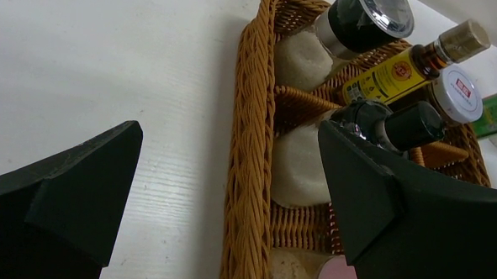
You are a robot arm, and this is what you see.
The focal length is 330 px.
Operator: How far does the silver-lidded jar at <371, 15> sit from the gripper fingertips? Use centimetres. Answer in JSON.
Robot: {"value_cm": 15.1}
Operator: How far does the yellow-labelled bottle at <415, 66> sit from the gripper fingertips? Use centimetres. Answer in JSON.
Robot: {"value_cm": 22.2}
